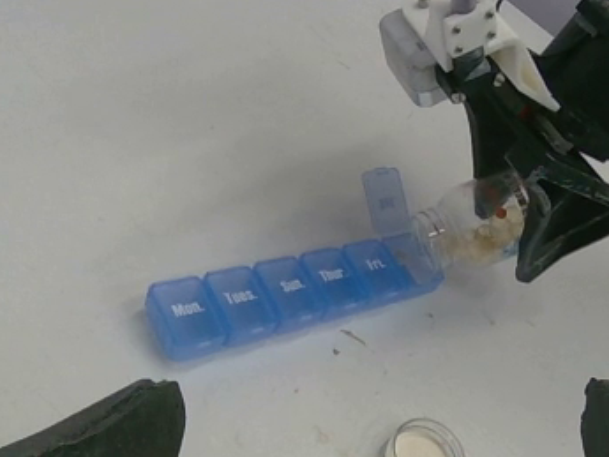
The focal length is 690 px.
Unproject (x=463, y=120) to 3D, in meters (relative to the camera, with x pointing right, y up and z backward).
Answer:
(0.131, 0.088, -0.571)

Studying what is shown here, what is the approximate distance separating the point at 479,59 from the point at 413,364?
0.175 meters

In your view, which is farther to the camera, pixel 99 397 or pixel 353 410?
pixel 353 410

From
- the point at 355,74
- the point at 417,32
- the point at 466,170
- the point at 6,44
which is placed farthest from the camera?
the point at 355,74

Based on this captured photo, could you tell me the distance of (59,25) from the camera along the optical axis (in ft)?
1.616

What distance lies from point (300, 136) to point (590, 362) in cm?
24.7

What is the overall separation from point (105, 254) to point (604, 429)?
0.980ft

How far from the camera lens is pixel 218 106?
48.6 centimetres

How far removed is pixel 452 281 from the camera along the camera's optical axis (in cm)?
44.0

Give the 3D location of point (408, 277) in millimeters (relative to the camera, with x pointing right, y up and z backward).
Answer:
(61, -29, -398)

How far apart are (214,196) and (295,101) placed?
0.126 metres

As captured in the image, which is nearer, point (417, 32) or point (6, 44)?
point (417, 32)

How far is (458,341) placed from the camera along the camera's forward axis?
405mm

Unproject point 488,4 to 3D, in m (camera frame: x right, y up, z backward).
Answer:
(0.073, 0.088, -0.278)

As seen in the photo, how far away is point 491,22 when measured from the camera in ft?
0.919

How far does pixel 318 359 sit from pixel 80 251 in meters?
0.135

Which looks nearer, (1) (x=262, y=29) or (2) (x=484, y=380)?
(2) (x=484, y=380)

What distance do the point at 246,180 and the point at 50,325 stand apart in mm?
157

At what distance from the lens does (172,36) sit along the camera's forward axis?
526 millimetres

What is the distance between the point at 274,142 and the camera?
0.479 m

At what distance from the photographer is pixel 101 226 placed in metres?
0.387

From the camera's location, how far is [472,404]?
375 mm

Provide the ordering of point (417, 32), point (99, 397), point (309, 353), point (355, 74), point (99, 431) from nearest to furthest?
point (99, 431) < point (417, 32) < point (99, 397) < point (309, 353) < point (355, 74)
